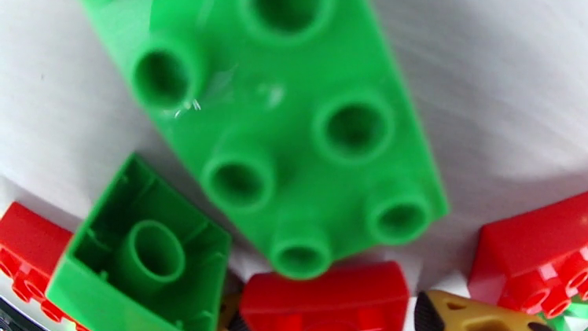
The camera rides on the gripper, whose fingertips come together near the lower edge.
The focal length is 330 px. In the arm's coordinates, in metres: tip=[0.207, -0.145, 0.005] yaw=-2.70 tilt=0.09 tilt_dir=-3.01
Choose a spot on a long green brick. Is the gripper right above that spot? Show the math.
Long green brick: pixel (259, 93)
Going straight down, the gripper lands at: (331, 316)
Gap right in the image ≈ -0.012 m
Gap up in the image ≈ 0.073 m
Image right, in the arm's axes = (cos(yaw), sin(yaw)) = (cos(-2.70), sin(-2.70)) = (-0.904, -0.427)
Image up, in the arm's axes = (-sin(yaw), cos(yaw)) = (0.427, -0.904)
Move = gap right × image right + gap up × image up = -0.012 × (-0.904, -0.427) + 0.073 × (0.427, -0.904) = (0.042, -0.061) m
Target = tip + move = (0.207, -0.145) + (0.042, -0.061) = (0.249, -0.206) m
Distance to move = √(0.042² + (-0.061)²) = 0.074 m
Lined up (within 0.02 m)? 0.074 ≥ 0.02, so no
